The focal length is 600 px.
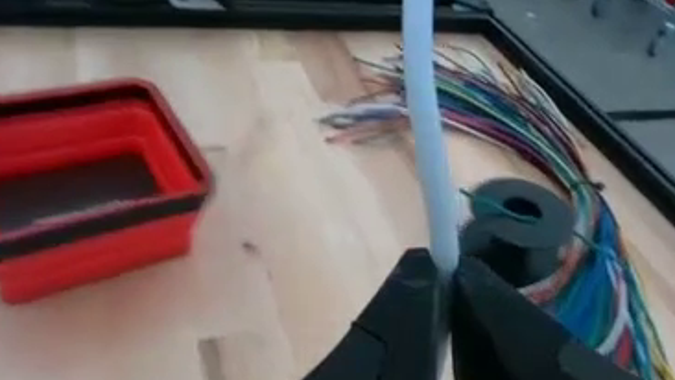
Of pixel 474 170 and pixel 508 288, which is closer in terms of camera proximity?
pixel 508 288

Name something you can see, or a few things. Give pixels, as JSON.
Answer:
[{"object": "white cord", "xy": [423, 118]}]

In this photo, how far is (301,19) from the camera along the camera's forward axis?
57.2 centimetres

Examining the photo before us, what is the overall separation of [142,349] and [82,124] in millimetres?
146

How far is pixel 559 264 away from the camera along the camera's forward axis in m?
0.366

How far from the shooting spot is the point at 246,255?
34.8cm

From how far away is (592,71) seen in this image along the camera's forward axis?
96.86 inches

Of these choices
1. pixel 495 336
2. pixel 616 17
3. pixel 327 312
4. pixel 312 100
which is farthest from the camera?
pixel 616 17

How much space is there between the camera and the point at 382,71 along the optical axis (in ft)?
1.764

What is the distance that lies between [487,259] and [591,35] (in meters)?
2.765

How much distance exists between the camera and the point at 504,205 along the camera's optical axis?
36.6 centimetres

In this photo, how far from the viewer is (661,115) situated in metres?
2.274

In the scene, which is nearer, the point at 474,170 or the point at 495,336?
the point at 495,336

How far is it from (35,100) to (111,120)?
4.2 centimetres

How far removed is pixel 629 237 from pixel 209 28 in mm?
396

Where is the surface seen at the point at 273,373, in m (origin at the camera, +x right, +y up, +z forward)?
(-0.030, -0.089, 0.294)

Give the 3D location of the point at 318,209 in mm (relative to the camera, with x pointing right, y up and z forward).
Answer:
(-11, -12, 387)

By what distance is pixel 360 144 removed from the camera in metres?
0.450
